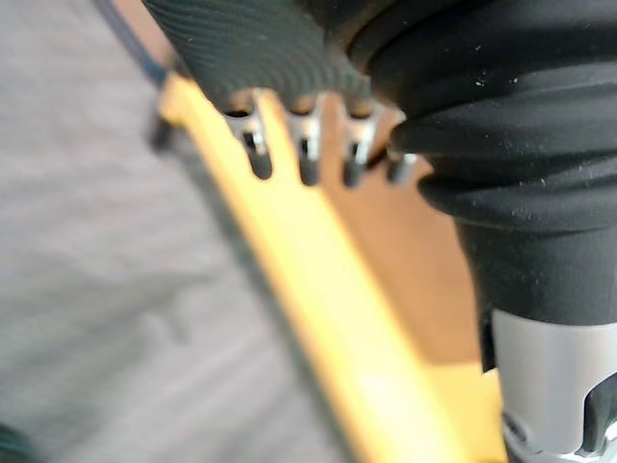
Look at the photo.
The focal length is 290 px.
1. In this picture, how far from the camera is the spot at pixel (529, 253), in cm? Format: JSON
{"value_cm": 6.9}
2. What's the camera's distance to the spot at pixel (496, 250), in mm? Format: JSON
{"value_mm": 75}
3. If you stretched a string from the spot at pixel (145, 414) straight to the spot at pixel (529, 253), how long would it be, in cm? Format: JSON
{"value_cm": 55.9}
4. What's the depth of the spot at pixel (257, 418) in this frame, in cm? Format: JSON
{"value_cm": 54.5}
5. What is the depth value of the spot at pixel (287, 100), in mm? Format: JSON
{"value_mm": 109}
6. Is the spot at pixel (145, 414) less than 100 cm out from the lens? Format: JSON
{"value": true}
